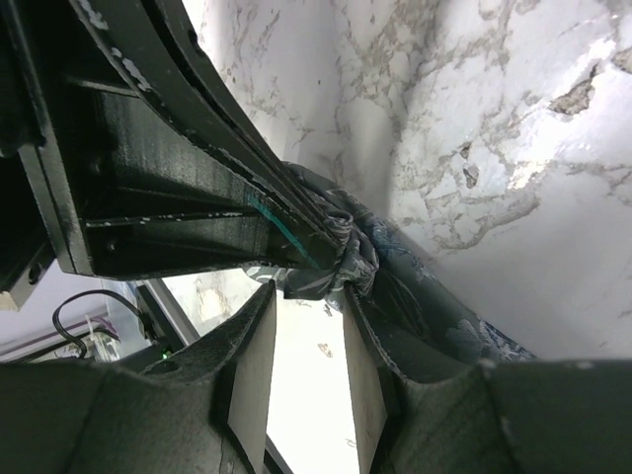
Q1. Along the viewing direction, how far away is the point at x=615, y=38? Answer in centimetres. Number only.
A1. 7.9

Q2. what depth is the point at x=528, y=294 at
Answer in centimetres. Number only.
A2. 10.8

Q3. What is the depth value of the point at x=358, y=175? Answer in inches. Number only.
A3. 5.7

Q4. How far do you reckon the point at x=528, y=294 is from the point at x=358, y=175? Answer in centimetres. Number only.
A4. 6.9

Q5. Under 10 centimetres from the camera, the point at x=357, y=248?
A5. No.

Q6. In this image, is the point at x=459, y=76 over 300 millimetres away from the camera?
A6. No.

